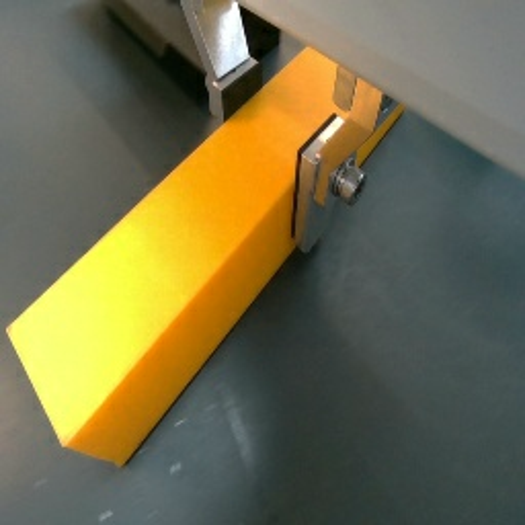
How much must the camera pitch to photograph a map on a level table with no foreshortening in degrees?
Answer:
approx. 30°
